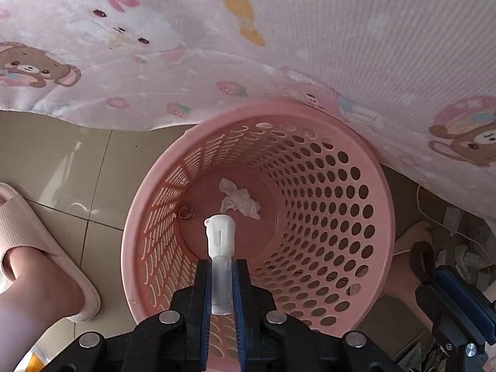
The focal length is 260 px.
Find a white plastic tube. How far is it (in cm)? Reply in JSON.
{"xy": [220, 256], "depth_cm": 13.5}
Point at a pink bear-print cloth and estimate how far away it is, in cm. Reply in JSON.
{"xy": [263, 23], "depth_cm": 7.3}
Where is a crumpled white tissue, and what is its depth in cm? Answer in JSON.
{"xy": [238, 201], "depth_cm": 39.5}
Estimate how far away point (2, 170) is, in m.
0.330
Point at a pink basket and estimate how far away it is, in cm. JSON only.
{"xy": [383, 231], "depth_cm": 21.6}
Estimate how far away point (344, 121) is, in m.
0.162
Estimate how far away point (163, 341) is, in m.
0.070
